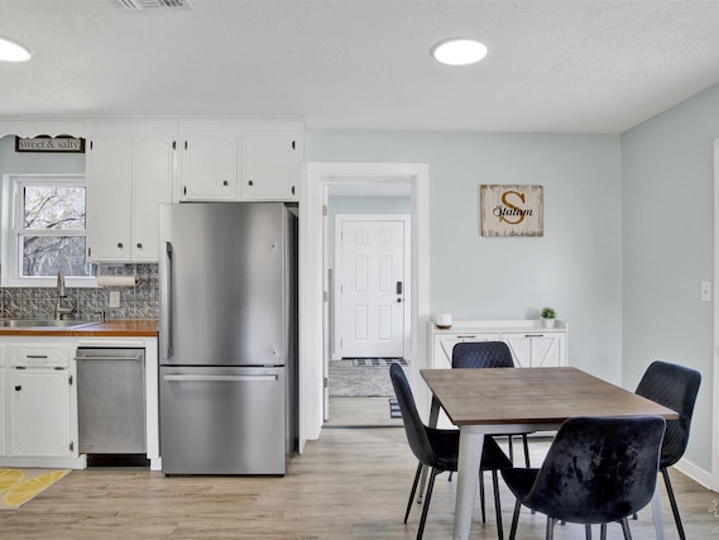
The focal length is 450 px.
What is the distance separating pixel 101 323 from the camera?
3.40m

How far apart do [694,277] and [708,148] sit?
0.78 meters

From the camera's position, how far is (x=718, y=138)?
2507 millimetres

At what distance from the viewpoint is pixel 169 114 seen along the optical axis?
323 centimetres

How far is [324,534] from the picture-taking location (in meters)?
2.21

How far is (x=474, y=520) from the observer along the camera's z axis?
2.31 metres

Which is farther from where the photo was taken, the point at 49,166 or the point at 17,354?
the point at 49,166

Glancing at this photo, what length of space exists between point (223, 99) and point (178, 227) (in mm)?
872

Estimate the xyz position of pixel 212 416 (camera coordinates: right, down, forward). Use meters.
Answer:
(-0.91, 0.92, 2.82)

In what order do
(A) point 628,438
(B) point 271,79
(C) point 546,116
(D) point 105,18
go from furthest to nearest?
(C) point 546,116 → (B) point 271,79 → (D) point 105,18 → (A) point 628,438

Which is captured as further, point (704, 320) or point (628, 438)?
point (704, 320)

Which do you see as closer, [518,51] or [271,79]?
[518,51]

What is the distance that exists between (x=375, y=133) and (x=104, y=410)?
2.71m

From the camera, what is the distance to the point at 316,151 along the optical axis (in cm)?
348

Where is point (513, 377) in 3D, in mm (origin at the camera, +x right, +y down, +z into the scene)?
(784, 546, 2237)

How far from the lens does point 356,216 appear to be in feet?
20.6

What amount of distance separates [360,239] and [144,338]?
3.76 metres

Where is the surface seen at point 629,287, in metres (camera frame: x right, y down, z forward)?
(2.11, 0.14, 3.40)

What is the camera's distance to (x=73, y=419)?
2.95m

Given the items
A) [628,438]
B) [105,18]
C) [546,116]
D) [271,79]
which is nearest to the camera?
[628,438]

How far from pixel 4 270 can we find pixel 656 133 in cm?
504

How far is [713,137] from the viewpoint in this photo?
8.39 feet

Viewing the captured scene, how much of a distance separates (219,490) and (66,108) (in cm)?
271
